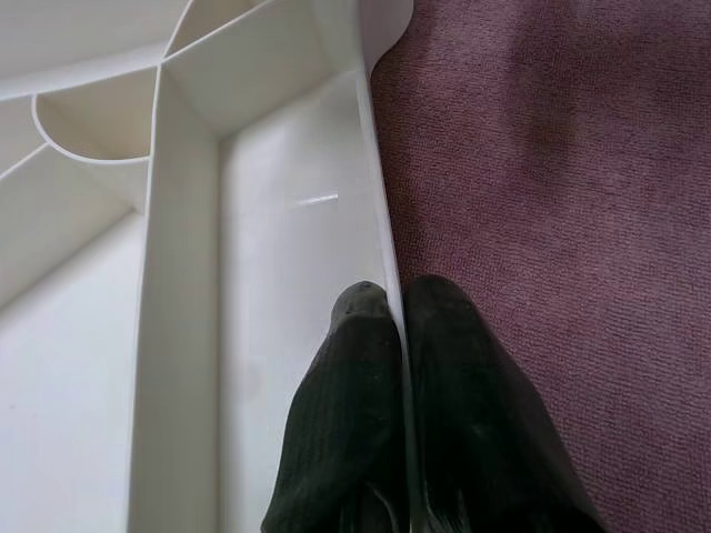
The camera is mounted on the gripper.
Question: Which of point (58, 238) or point (436, 238) is the shorter distance from the camera?
Answer: point (436, 238)

Question: How much more remote from the camera is point (153, 81) than point (511, 247) (centimeters)? Roughly is fine. Leave out the unit.
Answer: 2

Question: What's the spatial distance between point (237, 23) and point (436, 238) (centimeters)? Roughly is fine. Leave out the unit.
Answer: 9

Question: Does point (584, 238) fall at a range of less than 30 centimeters from the camera? (Y/N)
Answer: Y.

